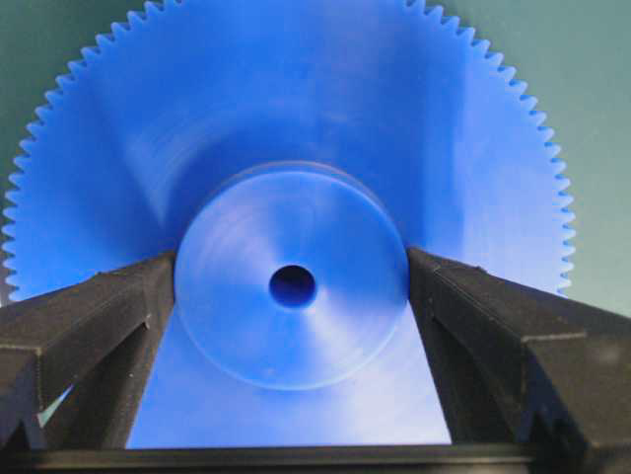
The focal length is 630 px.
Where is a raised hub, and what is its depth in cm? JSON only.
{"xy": [292, 272], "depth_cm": 16.8}
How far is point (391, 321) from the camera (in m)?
0.162
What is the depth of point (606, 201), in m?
0.178
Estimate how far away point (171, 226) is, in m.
0.165
